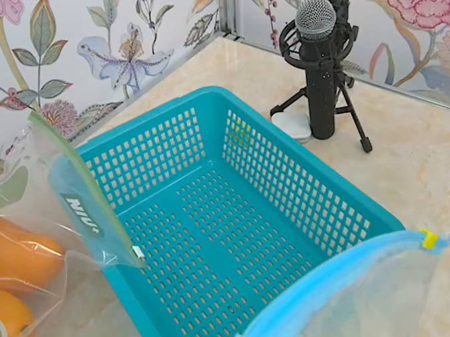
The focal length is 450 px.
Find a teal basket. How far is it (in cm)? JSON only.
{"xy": [235, 210], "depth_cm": 60.6}
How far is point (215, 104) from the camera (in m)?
0.64
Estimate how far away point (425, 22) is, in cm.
80.3
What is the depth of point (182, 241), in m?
0.57
